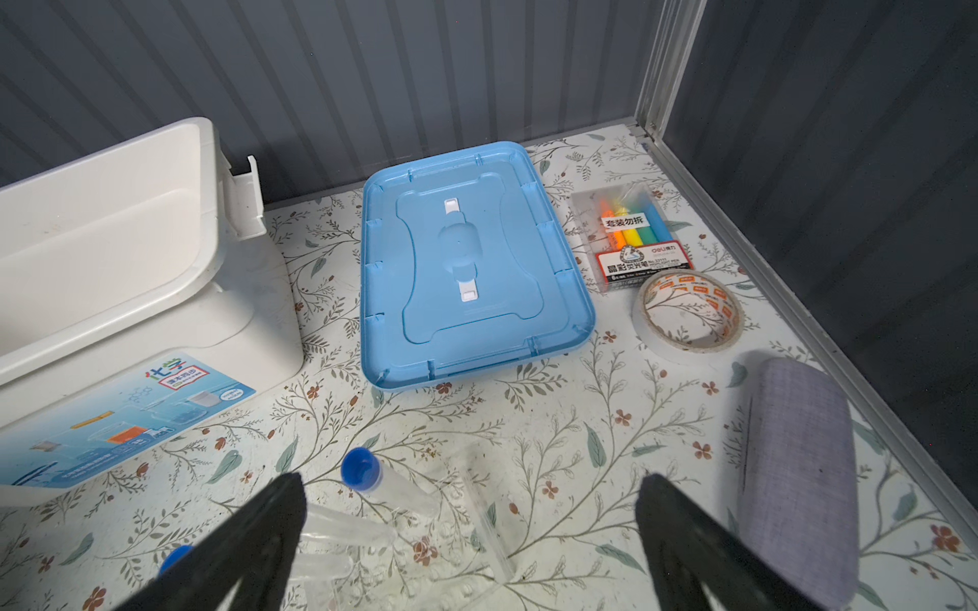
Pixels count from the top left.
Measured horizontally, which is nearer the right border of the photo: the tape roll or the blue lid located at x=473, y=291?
the tape roll
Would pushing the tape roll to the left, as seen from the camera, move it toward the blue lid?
yes
